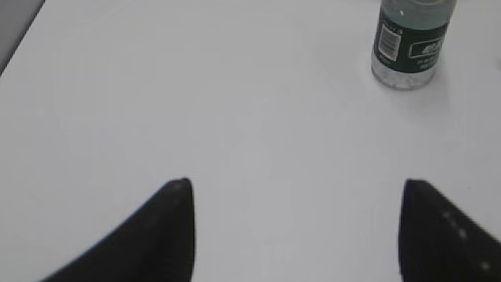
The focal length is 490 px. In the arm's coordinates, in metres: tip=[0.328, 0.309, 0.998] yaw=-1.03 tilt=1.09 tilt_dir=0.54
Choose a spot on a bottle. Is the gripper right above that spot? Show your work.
Bottle: pixel (417, 10)
Where the gripper would land: below the picture
Offset right in the picture ≈ 0.099 m
Offset up in the picture ≈ 0.242 m
Picture right, in the arm's axes = (cos(yaw), sin(yaw)) = (cos(-1.03), sin(-1.03)) = (0.515, -0.857)
Picture up, in the arm's axes = (-sin(yaw), cos(yaw)) = (0.857, 0.515)
Move = offset right × picture right + offset up × picture up = 0.099 × (0.515, -0.857) + 0.242 × (0.857, 0.515) = (0.258, 0.040) m
Target = tip + move = (0.328, 0.309) + (0.258, 0.040) = (0.586, 0.349) m
Length of the move = √(0.258² + 0.040²) = 0.261 m
Lined up (within 0.02 m)? 0.261 ≥ 0.02, so no
